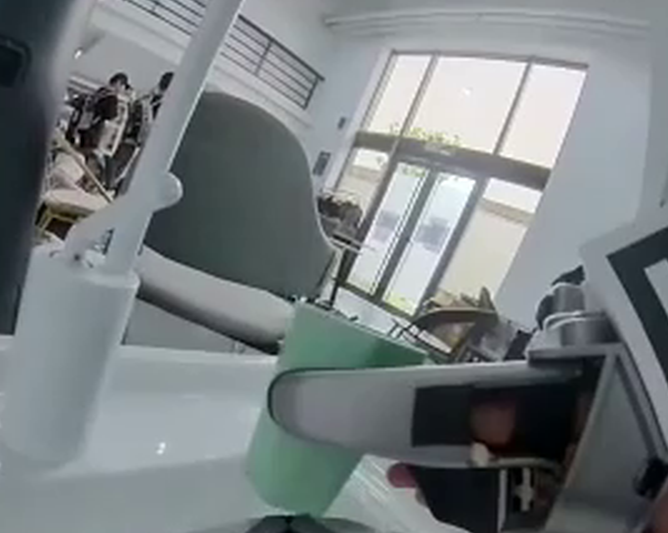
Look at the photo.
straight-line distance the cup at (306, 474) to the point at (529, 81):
5.78 m
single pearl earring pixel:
Not in frame
